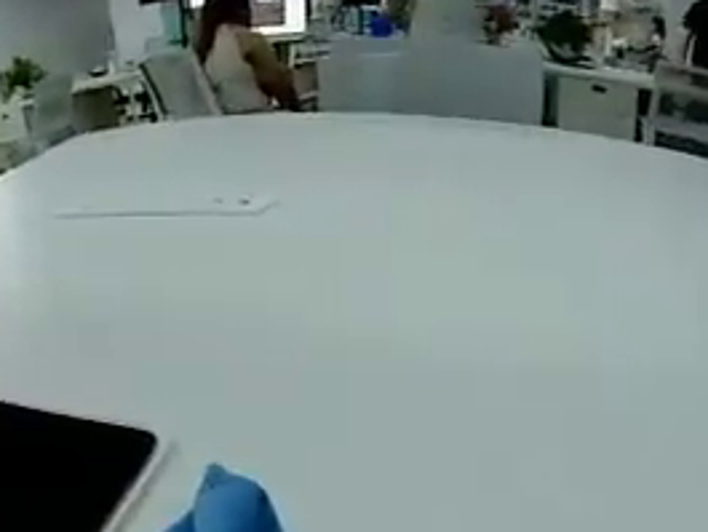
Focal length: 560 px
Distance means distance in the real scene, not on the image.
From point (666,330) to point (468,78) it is 94 centimeters.
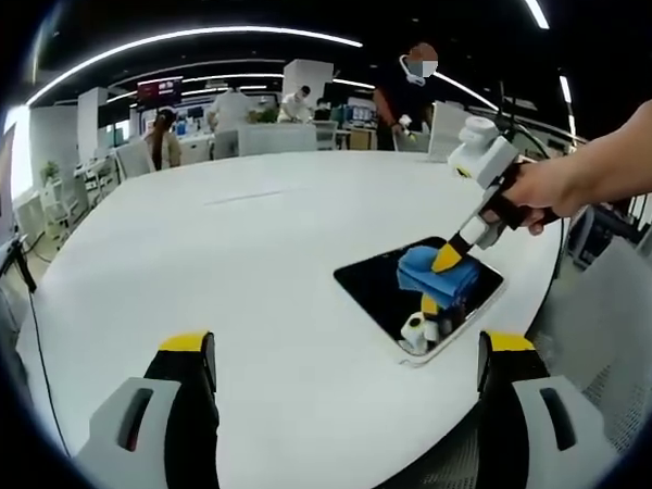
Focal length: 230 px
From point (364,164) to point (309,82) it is 576 centimeters.
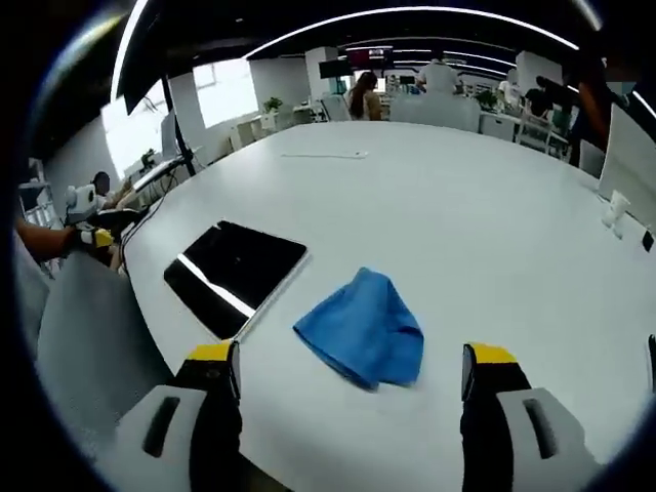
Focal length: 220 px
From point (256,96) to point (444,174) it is 647 centimeters.
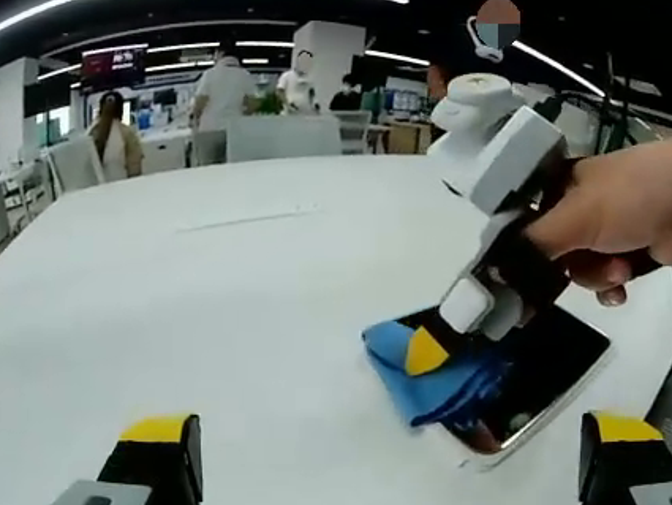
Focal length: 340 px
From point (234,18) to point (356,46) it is 243 centimeters.
